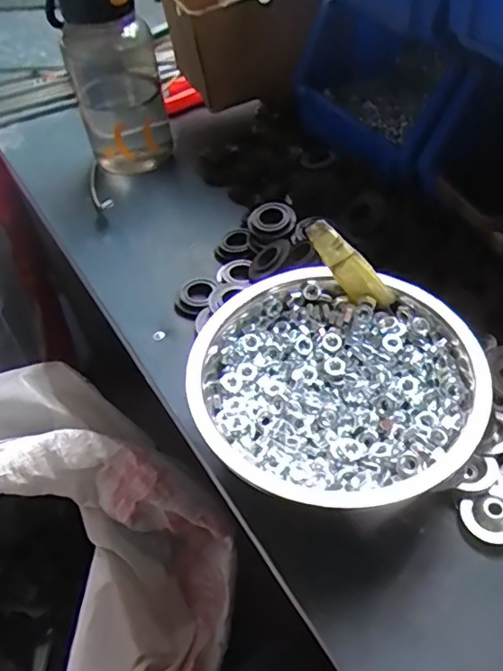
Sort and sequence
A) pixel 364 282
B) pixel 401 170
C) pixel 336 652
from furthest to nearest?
pixel 401 170
pixel 364 282
pixel 336 652

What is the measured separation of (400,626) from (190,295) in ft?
1.038

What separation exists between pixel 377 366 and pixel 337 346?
3.4cm

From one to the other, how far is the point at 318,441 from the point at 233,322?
0.111 meters

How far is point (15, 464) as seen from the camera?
512 millimetres

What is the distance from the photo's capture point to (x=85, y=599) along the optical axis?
21.40 inches

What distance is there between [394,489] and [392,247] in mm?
249

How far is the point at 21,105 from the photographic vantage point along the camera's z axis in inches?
31.00

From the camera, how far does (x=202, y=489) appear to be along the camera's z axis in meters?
0.543

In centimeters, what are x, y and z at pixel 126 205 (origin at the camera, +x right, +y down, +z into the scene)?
(-13.7, -14.3, 61.5)

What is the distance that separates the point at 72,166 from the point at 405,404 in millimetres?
654

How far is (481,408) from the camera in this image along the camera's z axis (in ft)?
1.029

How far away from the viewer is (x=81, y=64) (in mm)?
603

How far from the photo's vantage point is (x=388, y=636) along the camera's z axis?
0.995 feet

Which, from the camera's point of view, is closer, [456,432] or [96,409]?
[456,432]

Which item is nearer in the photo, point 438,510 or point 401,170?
point 438,510

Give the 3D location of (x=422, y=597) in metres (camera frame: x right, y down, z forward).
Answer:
(0.104, 0.159, 0.316)

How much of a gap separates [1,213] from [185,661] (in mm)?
654

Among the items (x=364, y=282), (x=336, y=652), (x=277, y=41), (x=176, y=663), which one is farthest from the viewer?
(x=277, y=41)

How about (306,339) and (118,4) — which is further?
(118,4)

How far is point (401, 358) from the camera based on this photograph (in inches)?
14.36

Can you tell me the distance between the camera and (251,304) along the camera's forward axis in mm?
398

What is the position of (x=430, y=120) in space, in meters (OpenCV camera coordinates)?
(0.160, -0.192, 0.487)
